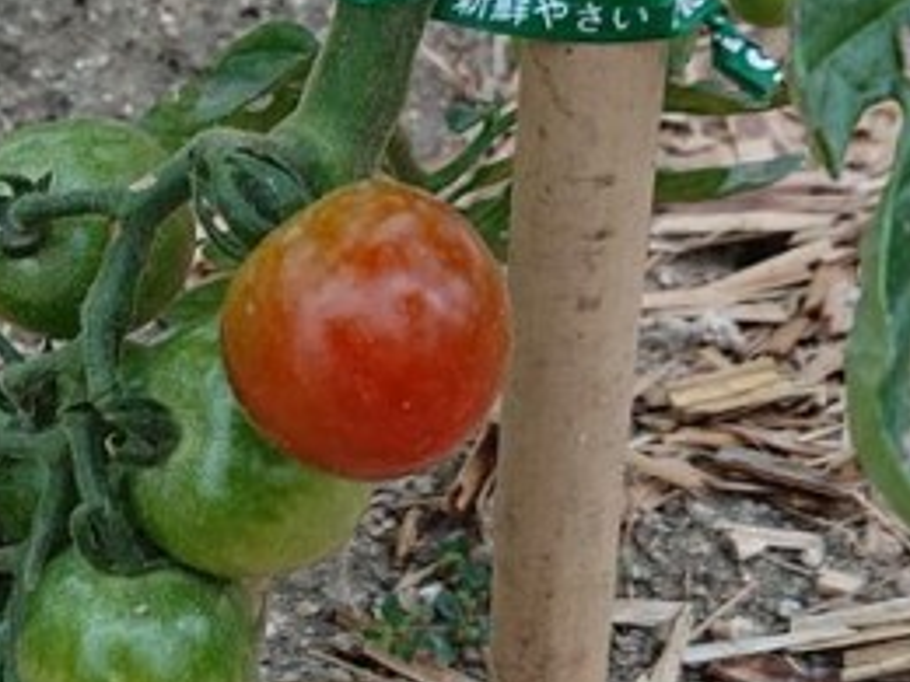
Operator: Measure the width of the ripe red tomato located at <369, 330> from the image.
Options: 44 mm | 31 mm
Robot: 31 mm
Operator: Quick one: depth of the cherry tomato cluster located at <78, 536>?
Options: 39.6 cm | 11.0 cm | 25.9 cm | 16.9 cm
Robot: 39.6 cm
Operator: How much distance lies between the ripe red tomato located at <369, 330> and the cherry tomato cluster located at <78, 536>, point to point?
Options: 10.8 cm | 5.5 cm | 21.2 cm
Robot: 5.5 cm
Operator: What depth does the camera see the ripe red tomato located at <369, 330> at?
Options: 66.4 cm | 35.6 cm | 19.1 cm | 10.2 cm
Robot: 35.6 cm
